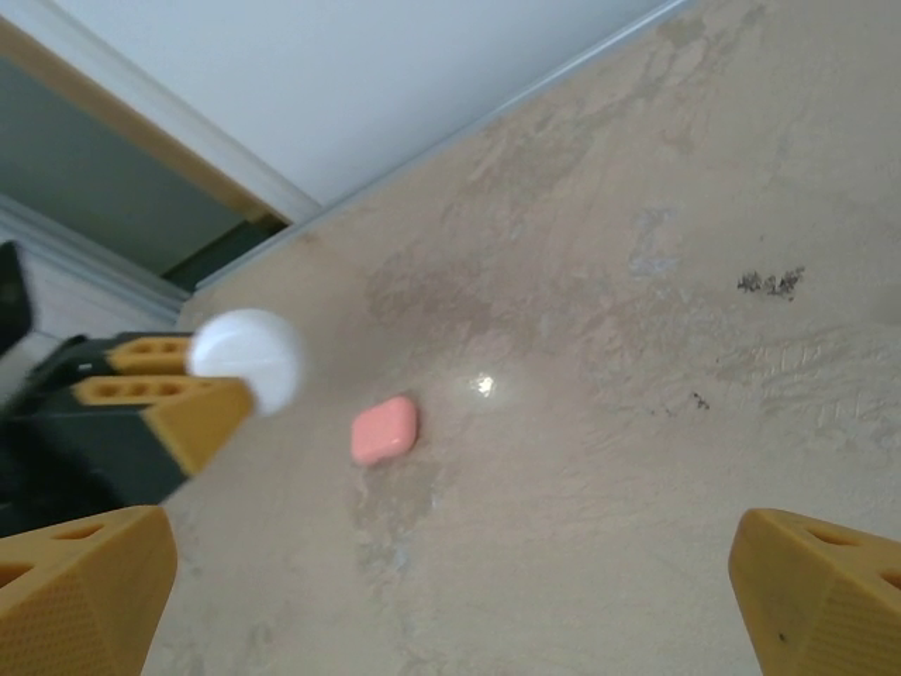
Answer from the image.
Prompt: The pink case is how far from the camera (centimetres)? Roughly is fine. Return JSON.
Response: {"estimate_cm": 41}

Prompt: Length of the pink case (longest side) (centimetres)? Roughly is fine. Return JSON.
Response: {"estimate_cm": 6}

